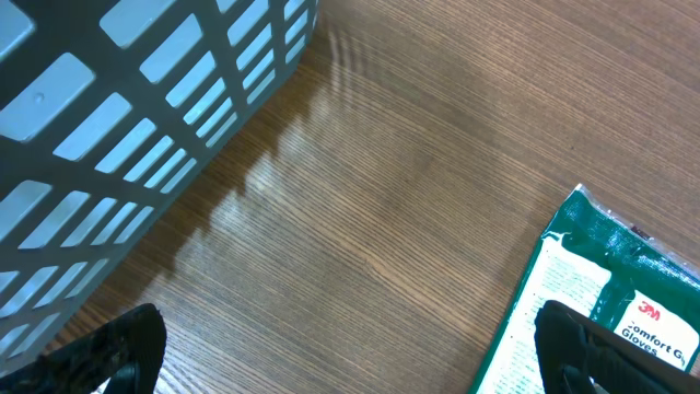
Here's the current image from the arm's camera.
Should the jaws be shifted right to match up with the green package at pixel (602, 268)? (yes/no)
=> Yes
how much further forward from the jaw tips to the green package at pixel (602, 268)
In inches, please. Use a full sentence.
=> Ignoring sideways offset, the green package at pixel (602, 268) is ahead of the fingertips along the gripper's axis by 5.4 in.
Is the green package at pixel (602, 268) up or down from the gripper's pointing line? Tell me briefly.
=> The gripper should go down.
